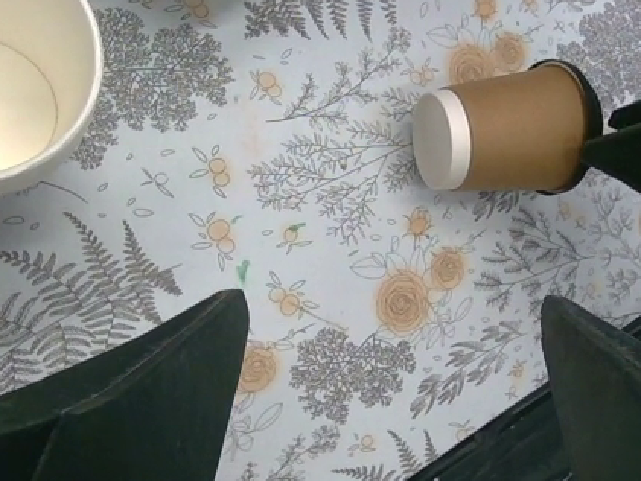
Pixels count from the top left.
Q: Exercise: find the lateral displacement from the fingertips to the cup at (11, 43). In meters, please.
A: left 0.163 m
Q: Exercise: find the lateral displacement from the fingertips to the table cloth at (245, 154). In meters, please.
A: left 0.089 m
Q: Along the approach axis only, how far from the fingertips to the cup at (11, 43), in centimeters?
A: about 13.9 cm
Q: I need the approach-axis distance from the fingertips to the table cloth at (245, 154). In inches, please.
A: about 7.0 in
